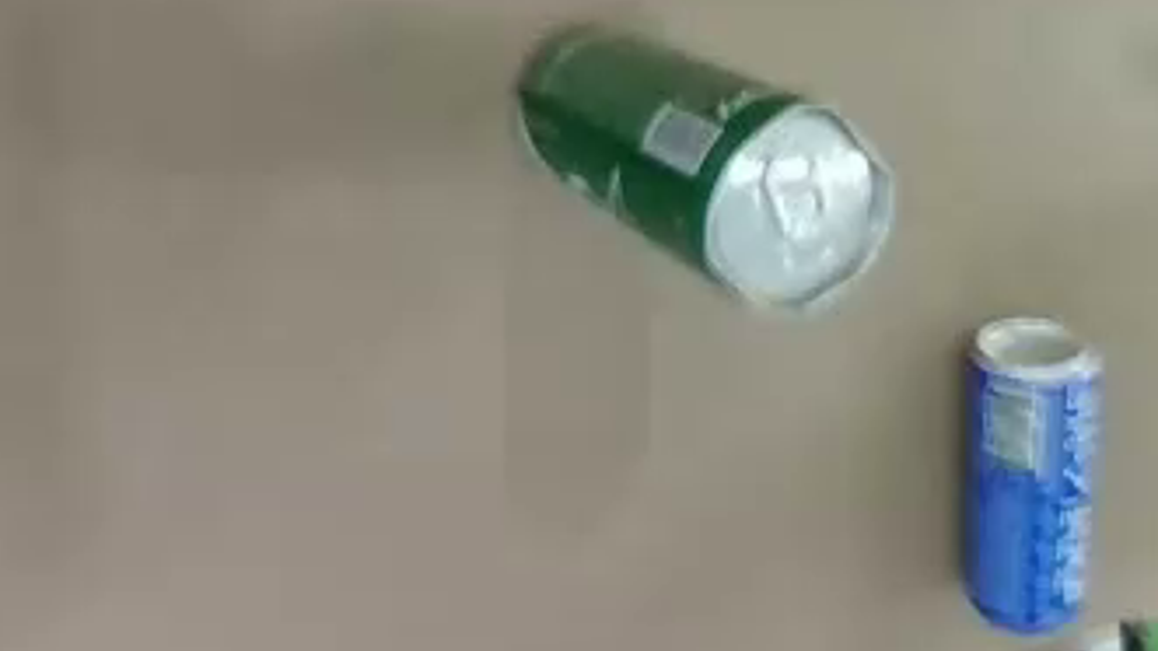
| width (the green can) | 2in |
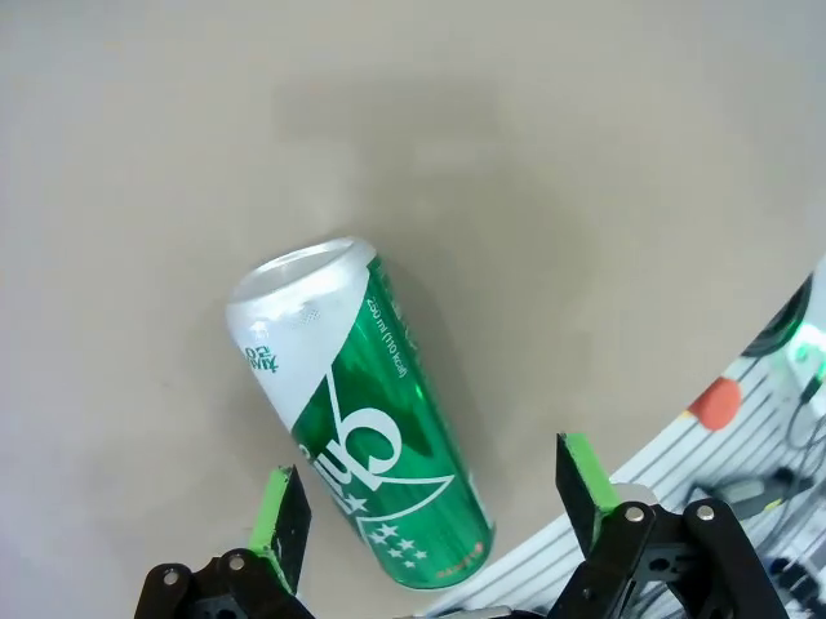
| width (the can) | 2in |
